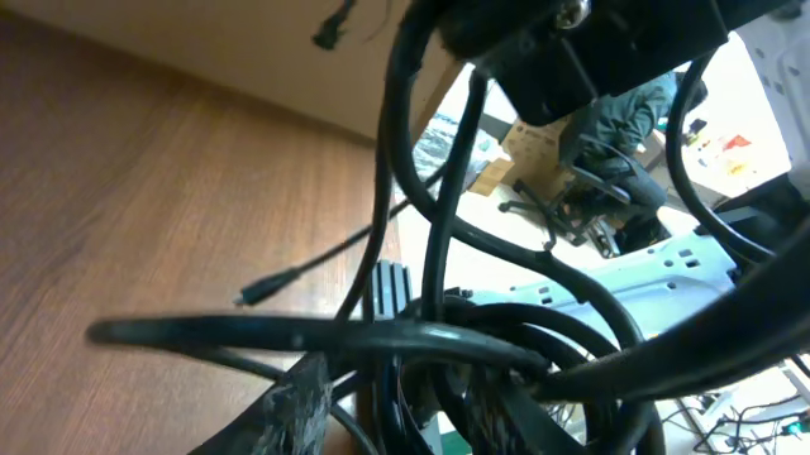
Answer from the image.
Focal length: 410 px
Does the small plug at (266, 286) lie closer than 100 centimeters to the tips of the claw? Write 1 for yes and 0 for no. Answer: 1
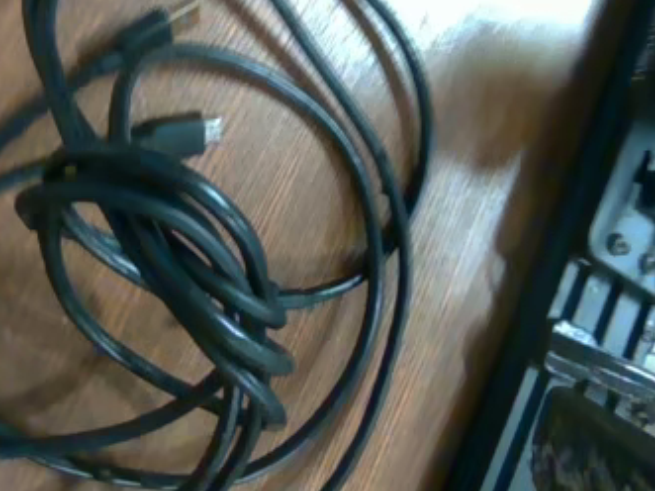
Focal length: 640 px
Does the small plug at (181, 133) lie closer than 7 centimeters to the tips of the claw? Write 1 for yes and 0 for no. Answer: 0
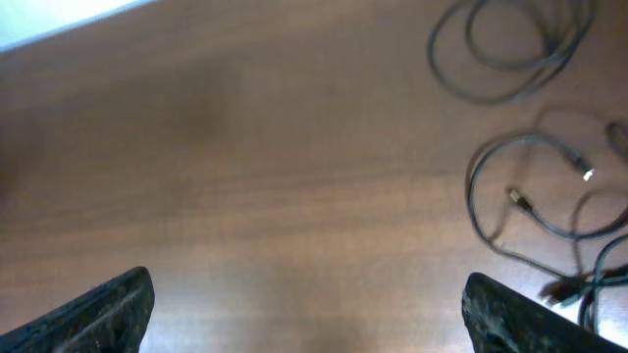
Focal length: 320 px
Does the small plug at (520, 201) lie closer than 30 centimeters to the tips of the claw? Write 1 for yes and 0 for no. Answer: 0
